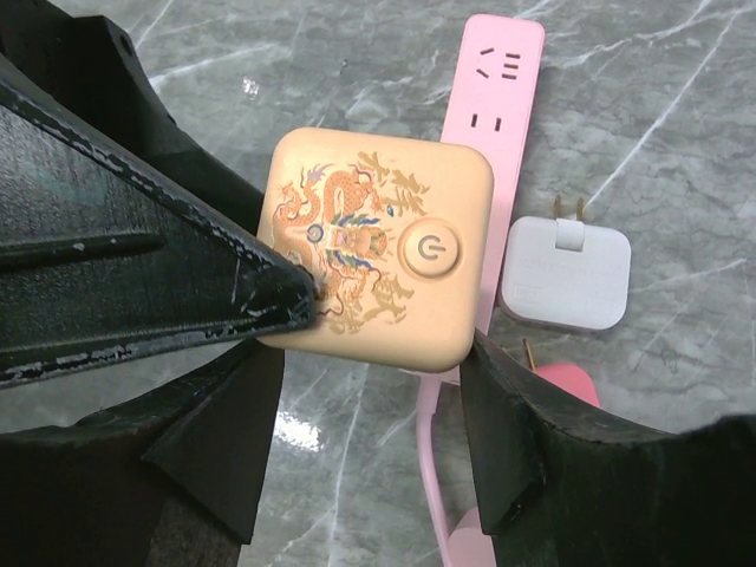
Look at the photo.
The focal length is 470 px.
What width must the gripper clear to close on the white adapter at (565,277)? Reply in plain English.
Around 6cm across.
